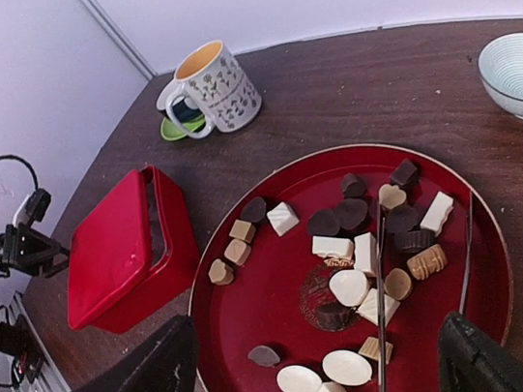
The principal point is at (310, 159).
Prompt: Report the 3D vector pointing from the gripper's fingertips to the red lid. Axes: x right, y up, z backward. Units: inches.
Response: [-10.1, -2.1, -10.4]

